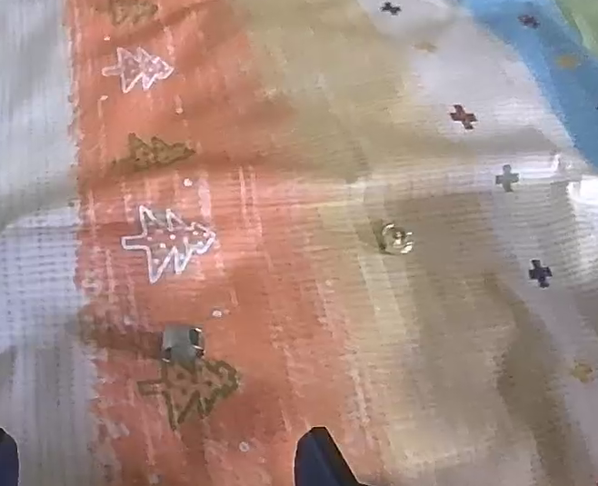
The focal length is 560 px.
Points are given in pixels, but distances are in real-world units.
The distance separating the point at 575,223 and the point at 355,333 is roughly 6.2 inches.
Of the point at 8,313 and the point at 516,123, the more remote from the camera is the point at 516,123.
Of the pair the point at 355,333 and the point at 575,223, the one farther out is the point at 575,223.
